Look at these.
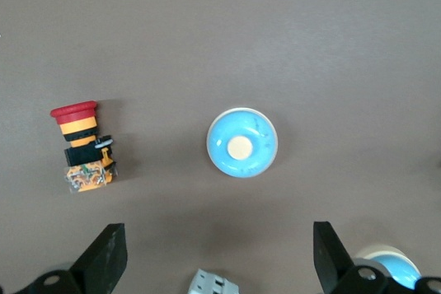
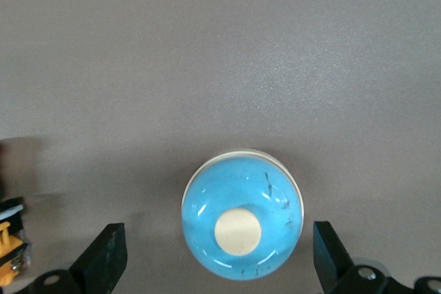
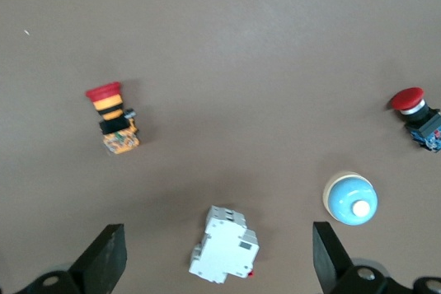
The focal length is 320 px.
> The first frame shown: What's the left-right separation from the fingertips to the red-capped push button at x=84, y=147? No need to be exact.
Something like 12 cm to the left.
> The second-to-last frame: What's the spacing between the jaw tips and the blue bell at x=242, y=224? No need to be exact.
Roughly 3 cm.
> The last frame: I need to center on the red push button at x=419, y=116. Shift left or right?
From what I can see, right.
